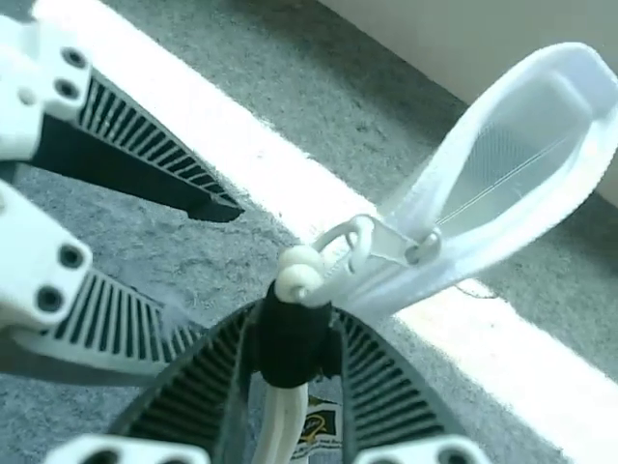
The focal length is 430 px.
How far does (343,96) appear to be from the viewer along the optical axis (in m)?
0.43

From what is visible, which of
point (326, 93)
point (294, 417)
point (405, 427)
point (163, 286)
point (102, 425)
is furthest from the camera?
point (326, 93)

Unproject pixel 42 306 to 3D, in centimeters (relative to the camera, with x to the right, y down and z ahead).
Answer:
(-5.4, 1.4, 8.5)

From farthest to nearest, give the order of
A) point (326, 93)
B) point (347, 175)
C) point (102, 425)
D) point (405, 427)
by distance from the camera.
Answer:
1. point (326, 93)
2. point (347, 175)
3. point (102, 425)
4. point (405, 427)

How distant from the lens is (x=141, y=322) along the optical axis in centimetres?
10.6

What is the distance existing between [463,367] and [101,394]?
23.8 centimetres

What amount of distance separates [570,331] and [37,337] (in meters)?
0.39

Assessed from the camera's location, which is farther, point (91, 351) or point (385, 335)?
point (385, 335)

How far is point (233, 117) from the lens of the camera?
37.9 centimetres

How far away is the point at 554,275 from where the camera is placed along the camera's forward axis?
1.278ft

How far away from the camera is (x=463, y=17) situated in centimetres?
43.9

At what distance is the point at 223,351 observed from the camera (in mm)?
105

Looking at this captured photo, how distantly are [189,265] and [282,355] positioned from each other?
0.20 m

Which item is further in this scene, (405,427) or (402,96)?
(402,96)

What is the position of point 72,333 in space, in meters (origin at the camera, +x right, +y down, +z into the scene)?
(-0.051, 0.021, 0.091)

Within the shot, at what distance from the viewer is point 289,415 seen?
0.12 meters

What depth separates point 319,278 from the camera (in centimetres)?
11.6

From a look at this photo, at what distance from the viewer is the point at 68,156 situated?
0.363 ft

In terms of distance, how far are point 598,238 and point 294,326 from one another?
16.68 inches

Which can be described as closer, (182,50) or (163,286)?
(163,286)

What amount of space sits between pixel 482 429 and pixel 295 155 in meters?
0.25

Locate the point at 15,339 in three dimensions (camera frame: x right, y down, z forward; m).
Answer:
(-0.057, 0.020, 0.082)

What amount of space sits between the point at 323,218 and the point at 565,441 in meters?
0.24
